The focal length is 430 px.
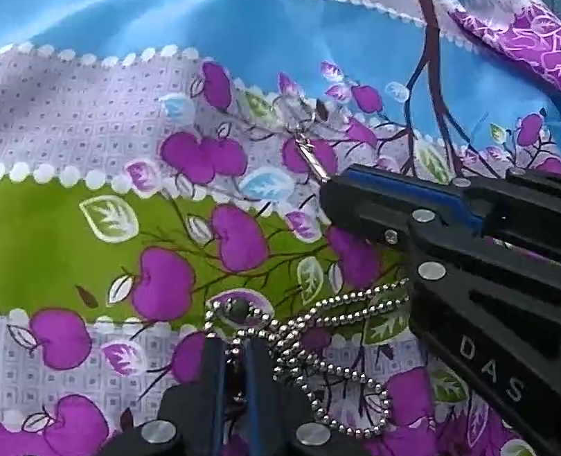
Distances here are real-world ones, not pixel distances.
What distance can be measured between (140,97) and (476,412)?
18.5 centimetres

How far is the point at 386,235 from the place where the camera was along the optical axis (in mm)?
135

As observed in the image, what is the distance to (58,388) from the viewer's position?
103mm

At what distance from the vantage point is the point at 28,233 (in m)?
0.12

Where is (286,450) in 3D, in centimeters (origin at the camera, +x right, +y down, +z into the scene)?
(0.2, 4.3, 7.5)

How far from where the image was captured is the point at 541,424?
0.217 ft

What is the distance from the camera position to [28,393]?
0.10m

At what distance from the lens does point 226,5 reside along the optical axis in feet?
0.55

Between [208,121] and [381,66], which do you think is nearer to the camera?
[208,121]

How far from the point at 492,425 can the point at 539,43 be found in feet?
0.72

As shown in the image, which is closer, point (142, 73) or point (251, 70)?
point (142, 73)

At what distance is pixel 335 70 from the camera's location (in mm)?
198

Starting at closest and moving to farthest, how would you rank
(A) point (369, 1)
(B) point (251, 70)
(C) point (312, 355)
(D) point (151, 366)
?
(D) point (151, 366)
(C) point (312, 355)
(B) point (251, 70)
(A) point (369, 1)

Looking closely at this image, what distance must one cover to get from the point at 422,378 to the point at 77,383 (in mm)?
118

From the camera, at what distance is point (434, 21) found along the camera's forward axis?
23.0 centimetres

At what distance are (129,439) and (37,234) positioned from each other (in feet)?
0.25

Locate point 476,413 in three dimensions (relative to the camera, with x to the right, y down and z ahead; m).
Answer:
(0.086, 0.077, 0.156)

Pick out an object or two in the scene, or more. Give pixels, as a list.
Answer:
- silver ball chain [328,380]
